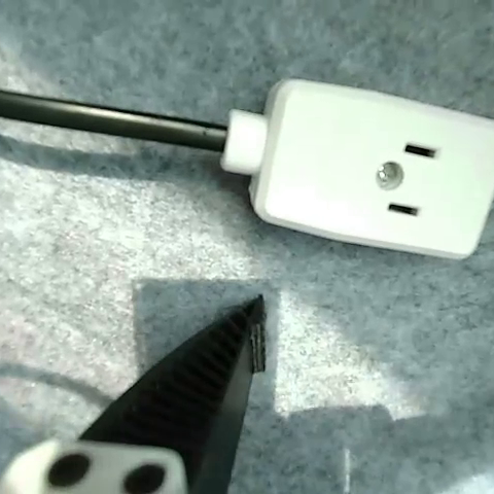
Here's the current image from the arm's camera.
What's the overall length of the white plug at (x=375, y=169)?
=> 5.5 centimeters
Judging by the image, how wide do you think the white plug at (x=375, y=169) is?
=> 2.9 centimeters
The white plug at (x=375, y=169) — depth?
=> 8.9 centimeters
